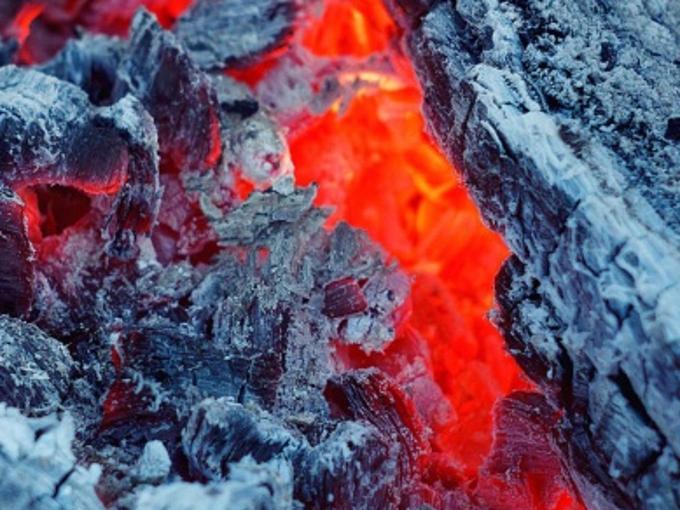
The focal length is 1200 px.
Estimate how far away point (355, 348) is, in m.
0.365
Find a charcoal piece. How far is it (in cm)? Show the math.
Pixel: (173, 95)
Opposite edges: (137, 14), (207, 166)
Apparent span = √((207 - 137)² + (166 - 14)²) = 167 px
Actual span ≈ 5.1 cm
Distance from the camera = focal length × actual span / apparent span = 1200 × 5.1 / 167 = 36.6 cm
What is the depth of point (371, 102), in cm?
41.5
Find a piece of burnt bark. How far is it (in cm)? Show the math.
Pixel: (319, 468)
Opposite edges: (191, 420), (395, 505)
Apparent span = √((395 - 191)² + (505 - 420)²) = 221 px
Actual span ≈ 5.8 cm
Distance from the camera = focal length × actual span / apparent span = 1200 × 5.8 / 221 = 31.5 cm
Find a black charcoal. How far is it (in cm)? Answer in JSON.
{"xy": [238, 21], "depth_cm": 40.1}
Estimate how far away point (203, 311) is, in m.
0.353
